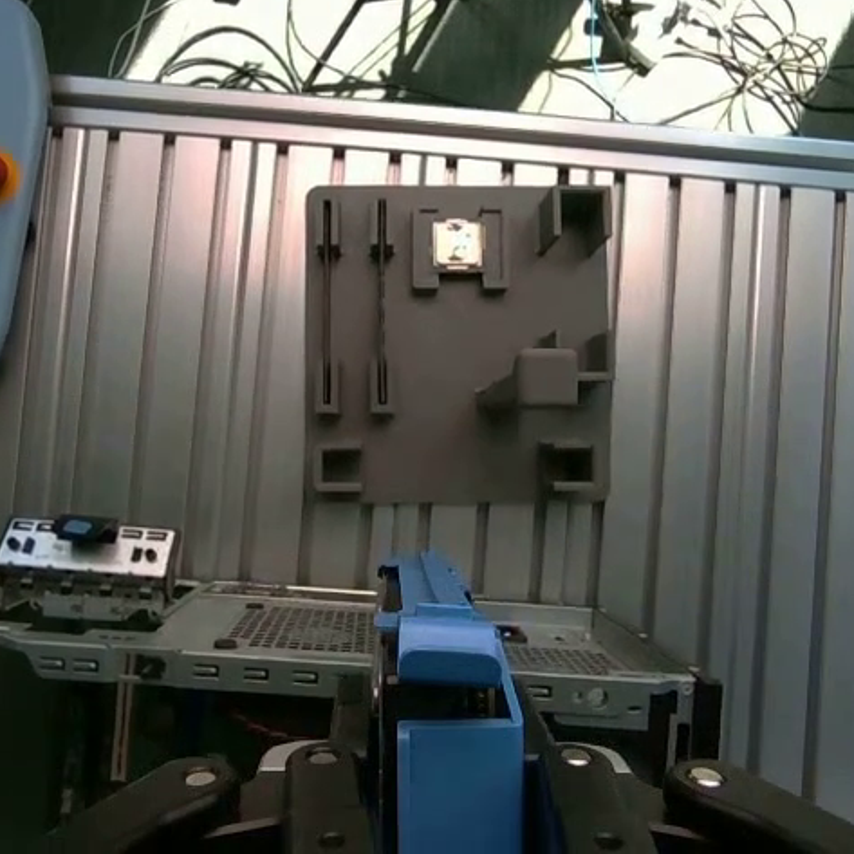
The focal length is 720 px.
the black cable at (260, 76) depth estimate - 1358 mm
